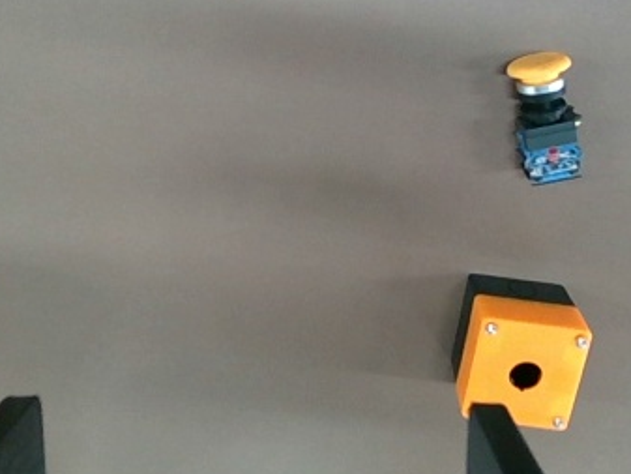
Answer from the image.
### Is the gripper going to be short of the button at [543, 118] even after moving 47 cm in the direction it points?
No.

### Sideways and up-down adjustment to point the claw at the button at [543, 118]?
Right 16.2 cm; up 4.9 cm.

